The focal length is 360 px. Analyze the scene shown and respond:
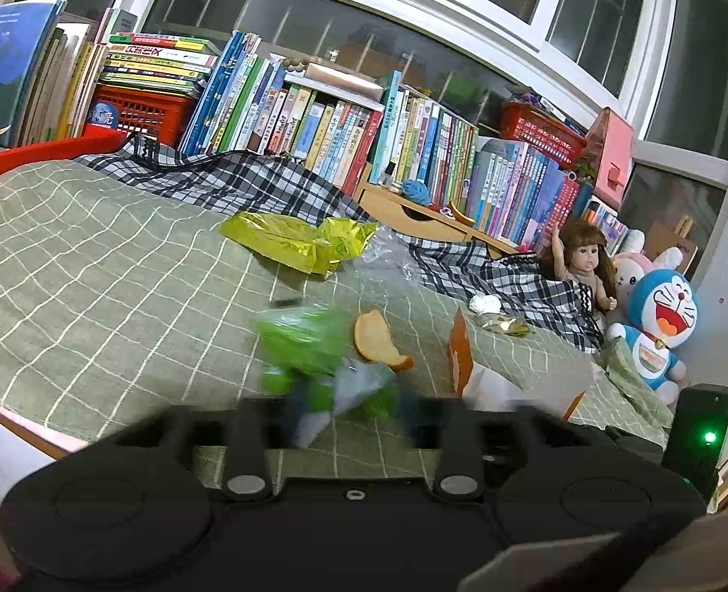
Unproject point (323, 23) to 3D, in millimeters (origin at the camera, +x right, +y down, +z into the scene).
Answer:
(-101, -725, 765)

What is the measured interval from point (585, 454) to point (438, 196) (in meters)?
0.764

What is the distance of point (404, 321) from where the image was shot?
15.21 inches

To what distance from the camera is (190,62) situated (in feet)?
1.707

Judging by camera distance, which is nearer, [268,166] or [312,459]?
[312,459]

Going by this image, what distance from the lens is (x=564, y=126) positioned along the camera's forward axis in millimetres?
697

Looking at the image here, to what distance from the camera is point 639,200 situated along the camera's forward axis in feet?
2.693

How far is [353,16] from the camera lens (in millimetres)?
758

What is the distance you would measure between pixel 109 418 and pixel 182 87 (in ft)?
2.029

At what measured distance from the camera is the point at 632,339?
54.9 cm

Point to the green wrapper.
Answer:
(308,339)

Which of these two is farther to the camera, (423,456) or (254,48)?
(254,48)

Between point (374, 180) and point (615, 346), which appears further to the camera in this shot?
point (374, 180)

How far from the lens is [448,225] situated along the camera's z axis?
73.3cm

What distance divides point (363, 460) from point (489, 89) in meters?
1.027

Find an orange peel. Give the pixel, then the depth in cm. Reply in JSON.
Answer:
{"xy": [375, 338], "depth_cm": 30.6}

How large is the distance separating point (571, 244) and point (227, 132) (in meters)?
0.733

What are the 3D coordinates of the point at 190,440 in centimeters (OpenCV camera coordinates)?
(-4.2, 3.5, 7.6)

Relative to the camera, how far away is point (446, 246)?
28.32 inches
